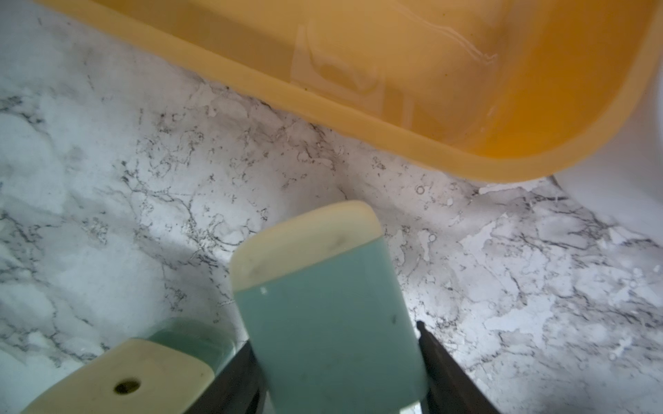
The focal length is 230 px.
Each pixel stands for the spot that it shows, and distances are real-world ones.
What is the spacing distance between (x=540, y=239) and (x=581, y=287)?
40 mm

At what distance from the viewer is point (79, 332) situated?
160 millimetres

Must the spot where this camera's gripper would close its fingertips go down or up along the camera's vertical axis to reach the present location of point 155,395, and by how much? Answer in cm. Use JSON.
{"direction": "down", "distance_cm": 2.5}

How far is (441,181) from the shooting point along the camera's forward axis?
152 mm

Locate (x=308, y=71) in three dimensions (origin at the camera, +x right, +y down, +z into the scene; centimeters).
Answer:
(-2.0, -8.4, 14.9)

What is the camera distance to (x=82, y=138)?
0.16 meters

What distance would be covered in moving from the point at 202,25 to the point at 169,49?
0.304ft

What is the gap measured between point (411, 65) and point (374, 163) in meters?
0.06

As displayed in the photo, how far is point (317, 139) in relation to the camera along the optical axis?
0.15 meters

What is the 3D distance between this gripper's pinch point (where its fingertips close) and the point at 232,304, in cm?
9.5

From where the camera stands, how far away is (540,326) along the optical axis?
0.501ft

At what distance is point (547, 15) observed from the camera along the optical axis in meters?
0.14

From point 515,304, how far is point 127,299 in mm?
262

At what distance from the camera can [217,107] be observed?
154 millimetres

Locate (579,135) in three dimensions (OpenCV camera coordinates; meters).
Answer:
(0.085, -0.025, 0.082)

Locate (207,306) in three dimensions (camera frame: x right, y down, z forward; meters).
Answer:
(-0.089, 0.061, 0.157)

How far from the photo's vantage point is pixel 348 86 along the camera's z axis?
0.15 metres

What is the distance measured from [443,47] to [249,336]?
180 millimetres

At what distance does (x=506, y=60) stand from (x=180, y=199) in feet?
0.74

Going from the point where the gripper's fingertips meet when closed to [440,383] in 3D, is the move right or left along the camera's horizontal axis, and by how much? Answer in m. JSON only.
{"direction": "right", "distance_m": 0.031}

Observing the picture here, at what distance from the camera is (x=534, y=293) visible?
152mm

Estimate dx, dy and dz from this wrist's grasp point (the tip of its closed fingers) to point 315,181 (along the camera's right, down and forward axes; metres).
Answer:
(-0.015, -0.069, 0.058)
